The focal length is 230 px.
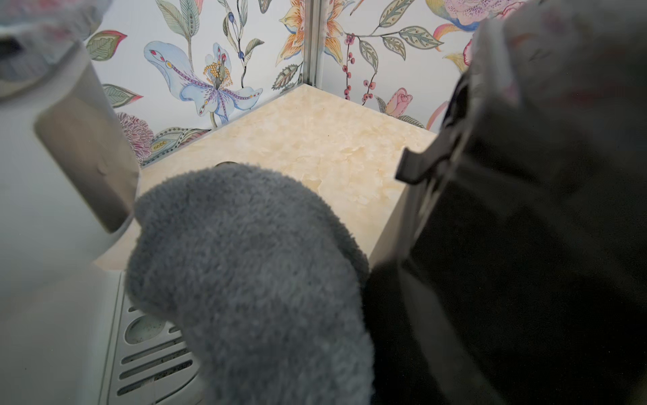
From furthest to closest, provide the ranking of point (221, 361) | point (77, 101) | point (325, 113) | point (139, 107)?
point (325, 113) > point (139, 107) > point (77, 101) > point (221, 361)

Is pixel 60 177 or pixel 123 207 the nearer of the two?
pixel 60 177

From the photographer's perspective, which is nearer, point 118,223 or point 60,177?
point 60,177

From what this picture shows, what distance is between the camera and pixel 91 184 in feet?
0.25

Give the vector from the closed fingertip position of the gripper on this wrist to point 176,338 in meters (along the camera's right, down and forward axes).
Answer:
(-0.119, 0.058, 0.092)

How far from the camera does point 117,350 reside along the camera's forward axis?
0.586 feet

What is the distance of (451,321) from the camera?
2.02 inches

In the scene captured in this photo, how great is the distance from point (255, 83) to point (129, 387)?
49.0 centimetres

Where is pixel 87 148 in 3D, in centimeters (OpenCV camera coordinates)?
(-7.7, -1.5, 7.4)

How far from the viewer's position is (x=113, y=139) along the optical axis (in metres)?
0.09

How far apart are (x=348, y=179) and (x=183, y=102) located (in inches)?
11.76

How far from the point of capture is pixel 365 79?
57.9 cm

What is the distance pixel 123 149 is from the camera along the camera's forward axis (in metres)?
0.10

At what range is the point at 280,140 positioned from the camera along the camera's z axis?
407 mm

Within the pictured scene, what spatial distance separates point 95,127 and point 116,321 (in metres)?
0.19

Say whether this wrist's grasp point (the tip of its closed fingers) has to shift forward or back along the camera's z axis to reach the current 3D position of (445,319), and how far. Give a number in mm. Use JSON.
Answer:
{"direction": "back", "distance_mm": 43}

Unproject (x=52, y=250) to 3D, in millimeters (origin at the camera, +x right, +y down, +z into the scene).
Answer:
(-83, 16, 70)

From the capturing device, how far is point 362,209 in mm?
317

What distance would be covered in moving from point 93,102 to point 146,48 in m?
0.32

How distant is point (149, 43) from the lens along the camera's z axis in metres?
0.30

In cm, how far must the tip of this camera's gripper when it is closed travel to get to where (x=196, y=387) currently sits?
4.8

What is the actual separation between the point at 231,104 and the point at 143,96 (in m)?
0.16

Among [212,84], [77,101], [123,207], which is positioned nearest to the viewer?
[77,101]

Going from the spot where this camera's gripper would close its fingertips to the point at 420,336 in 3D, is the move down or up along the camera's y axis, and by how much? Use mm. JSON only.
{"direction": "up", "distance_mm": 19}

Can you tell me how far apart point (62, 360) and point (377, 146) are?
17.05 inches

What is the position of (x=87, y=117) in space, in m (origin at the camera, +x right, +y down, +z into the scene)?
(-0.078, -0.025, 0.075)
